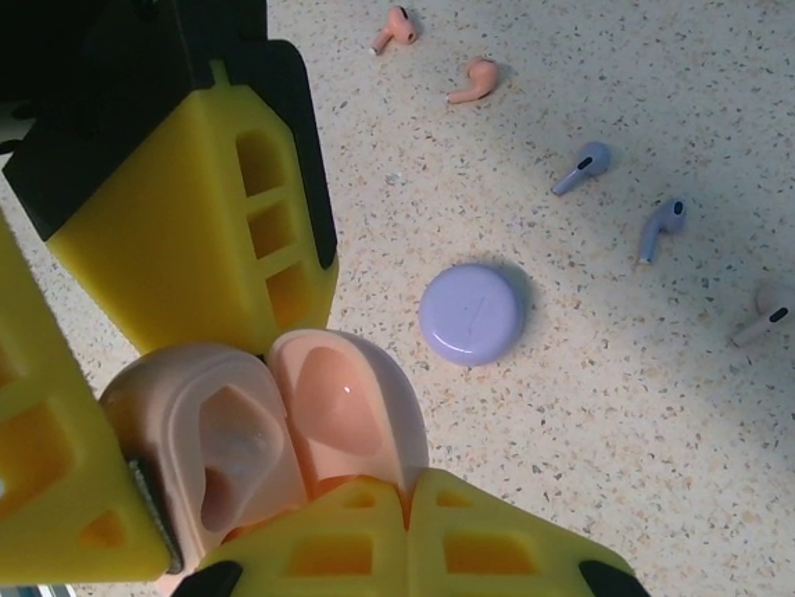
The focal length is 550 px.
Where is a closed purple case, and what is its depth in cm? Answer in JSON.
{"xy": [473, 314], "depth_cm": 25.0}
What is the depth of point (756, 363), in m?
0.230
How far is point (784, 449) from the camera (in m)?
0.218
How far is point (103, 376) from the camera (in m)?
0.326
